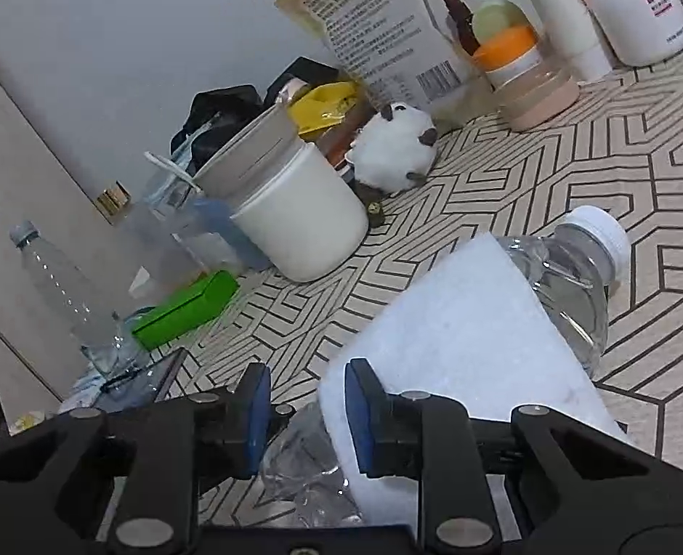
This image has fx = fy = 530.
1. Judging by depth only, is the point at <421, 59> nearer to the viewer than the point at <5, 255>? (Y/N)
Y
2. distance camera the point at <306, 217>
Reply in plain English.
It's roughly 43.0 cm from the lens.
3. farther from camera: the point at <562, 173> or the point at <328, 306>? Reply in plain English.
The point at <328, 306>, I'd say.
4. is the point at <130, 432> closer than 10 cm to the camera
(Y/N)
Y
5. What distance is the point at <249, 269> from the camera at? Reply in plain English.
I'd estimate 60.9 cm.
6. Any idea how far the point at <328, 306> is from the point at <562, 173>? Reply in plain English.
It comes to 19.1 cm.
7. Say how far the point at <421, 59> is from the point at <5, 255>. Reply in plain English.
About 91.0 cm.
